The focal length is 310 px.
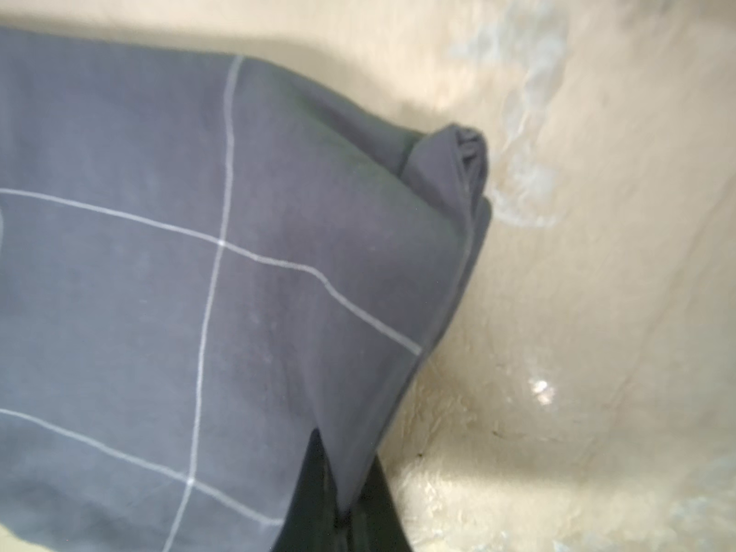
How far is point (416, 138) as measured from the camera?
0.10 m

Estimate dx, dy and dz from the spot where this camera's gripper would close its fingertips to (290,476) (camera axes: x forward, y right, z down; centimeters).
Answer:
(1.6, -2.0, 1.8)

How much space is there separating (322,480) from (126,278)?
86 millimetres

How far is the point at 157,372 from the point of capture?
0.10m

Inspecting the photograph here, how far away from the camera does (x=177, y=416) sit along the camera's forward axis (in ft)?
0.33

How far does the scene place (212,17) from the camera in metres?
0.10

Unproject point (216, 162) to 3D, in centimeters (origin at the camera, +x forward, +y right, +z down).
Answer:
(9.1, -4.7, -3.3)

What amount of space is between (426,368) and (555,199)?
0.208 feet

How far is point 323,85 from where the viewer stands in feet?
0.32

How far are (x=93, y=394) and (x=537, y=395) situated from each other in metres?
0.15

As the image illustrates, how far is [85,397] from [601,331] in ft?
0.57

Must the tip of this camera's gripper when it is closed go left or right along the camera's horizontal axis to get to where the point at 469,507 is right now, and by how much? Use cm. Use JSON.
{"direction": "right", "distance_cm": 4.4}

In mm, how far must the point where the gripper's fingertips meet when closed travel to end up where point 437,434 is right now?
36

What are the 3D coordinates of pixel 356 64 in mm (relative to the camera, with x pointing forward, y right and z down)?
(99, -4, -63)

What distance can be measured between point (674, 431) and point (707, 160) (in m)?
0.07

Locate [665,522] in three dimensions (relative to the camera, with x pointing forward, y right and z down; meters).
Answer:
(0.105, 0.091, 0.071)

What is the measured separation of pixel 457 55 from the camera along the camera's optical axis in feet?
0.32

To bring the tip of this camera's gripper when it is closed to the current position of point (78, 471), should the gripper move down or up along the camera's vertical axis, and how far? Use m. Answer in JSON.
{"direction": "down", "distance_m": 0.019}

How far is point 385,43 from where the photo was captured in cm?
9.8

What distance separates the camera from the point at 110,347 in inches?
3.95

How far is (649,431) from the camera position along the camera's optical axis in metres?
0.10

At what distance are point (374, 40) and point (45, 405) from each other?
16.9 centimetres
